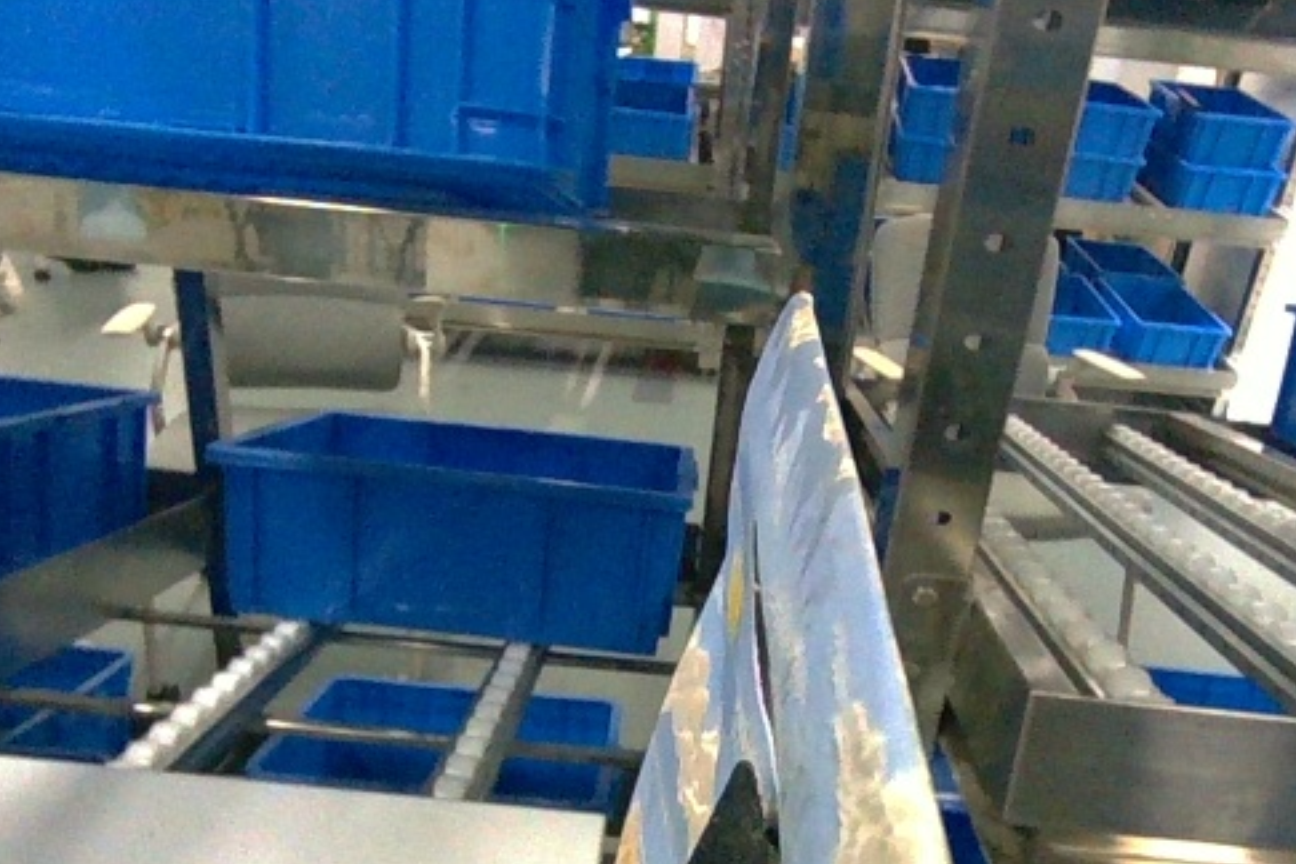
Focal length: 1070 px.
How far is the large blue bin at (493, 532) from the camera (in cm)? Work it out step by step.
Real span: about 44.0 cm
Edge pixels: (227, 506), (681, 552)
Span in pixels = sqrt((681 - 227)^2 + (552 - 506)^2) = 456 px
Distance = focal length * real span / span in pixels = 1070 * 44.0 / 456 = 103.2 cm
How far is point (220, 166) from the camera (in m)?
0.503
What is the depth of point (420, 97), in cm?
48.3
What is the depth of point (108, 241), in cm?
49.4
